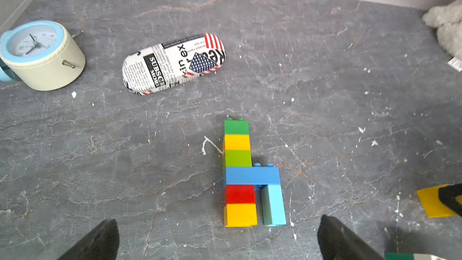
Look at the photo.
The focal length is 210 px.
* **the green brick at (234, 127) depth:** 26.8 centimetres.
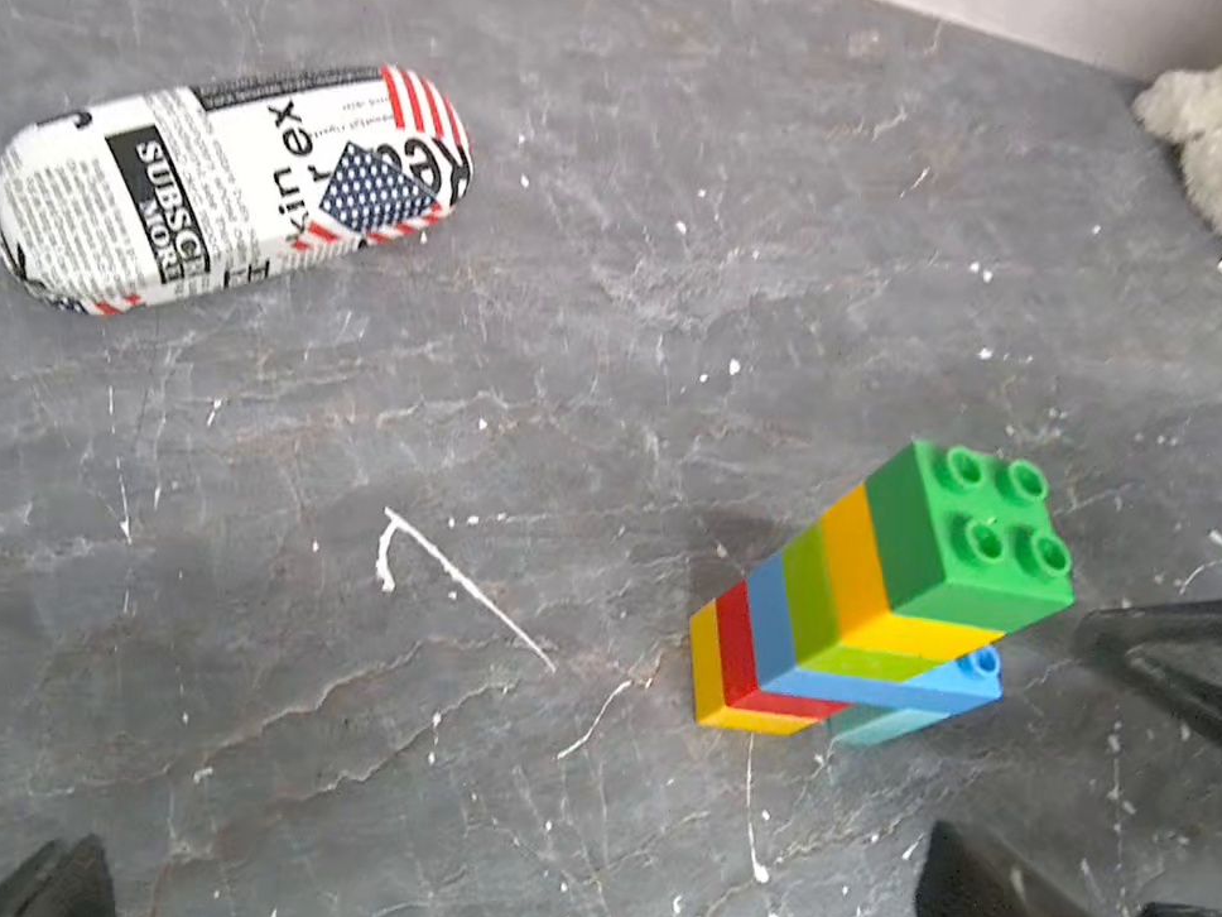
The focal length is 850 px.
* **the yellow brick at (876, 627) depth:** 19.3 centimetres.
